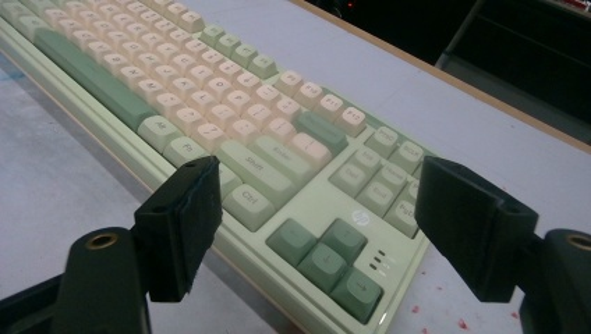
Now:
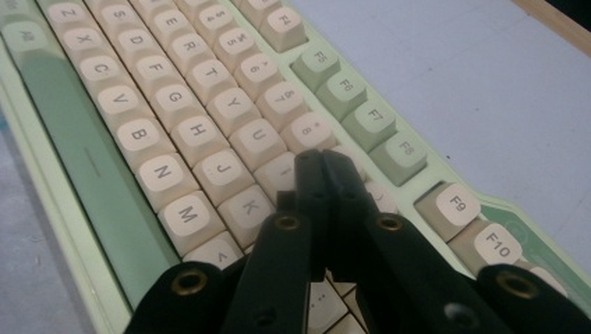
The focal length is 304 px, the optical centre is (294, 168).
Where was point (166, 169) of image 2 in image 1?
[135, 71]
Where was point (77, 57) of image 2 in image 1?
[70, 31]
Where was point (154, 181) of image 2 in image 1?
[129, 74]
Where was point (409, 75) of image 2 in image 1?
[276, 57]
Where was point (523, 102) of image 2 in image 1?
[346, 68]
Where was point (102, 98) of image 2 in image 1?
[90, 46]
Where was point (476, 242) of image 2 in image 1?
[301, 90]
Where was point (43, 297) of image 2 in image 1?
[64, 144]
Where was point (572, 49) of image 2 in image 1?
[374, 47]
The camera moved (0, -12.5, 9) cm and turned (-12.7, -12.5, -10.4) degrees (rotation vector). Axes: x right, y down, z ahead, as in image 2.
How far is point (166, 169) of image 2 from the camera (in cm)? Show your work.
Match in image 1: (135, 71)
Lens distortion: small
Without the rotation = (135, 71) rotated by (12.7, 12.5, 10.4) degrees = (226, -21)
Shift in y = -21 - 169 = -190 px
Pixels from centre = -21 - 168 = -189 px
Depth = (focal length * move down - pixels from centre * move ahead) / shift = (304 * (-12.5) - (-189) * 9) / (-190) = (-3800 - (-1701)) / (-190) = -2099 / (-190) = 11.0 cm
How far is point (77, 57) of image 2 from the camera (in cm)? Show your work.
Match in image 1: (70, 31)
Lens distortion: small
Without the rotation = (70, 31) rotated by (12.7, 12.5, 10.4) degrees = (169, -71)
Shift in y = -71 - 57 = -128 px
Pixels from centre = -71 - 168 = -239 px
Depth = (focal length * move down - pixels from centre * move ahead) / shift = (304 * (-12.5) - (-239) * 9) / (-128) = (-3800 - (-2151)) / (-128) = -1649 / (-128) = 12.9 cm
